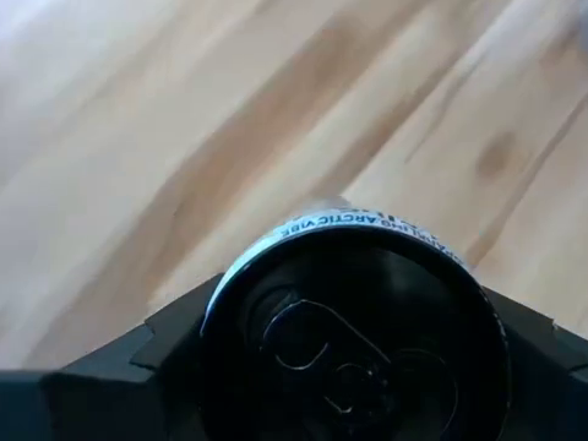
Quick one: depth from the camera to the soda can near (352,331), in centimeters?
7.7
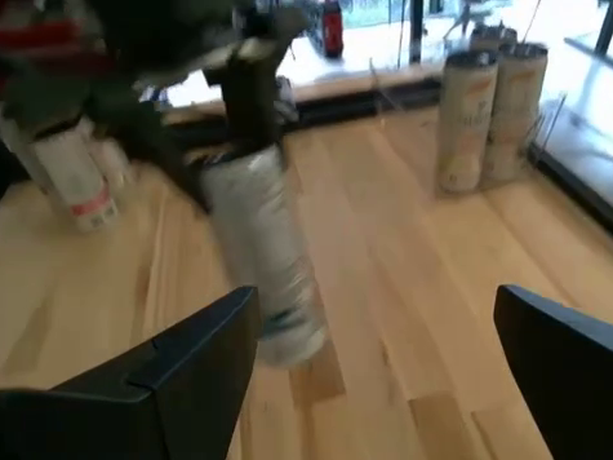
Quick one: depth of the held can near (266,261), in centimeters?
28.5
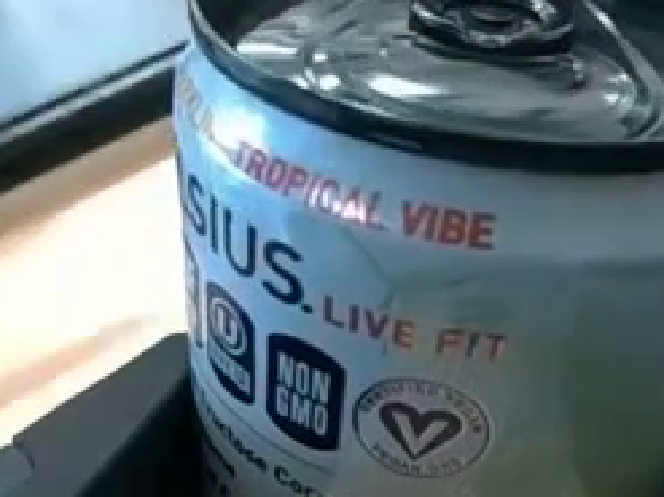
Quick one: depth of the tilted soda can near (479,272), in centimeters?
6.1
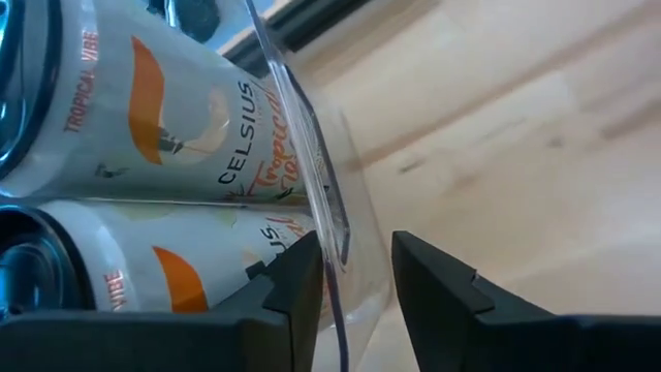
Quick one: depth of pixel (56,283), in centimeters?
7.8
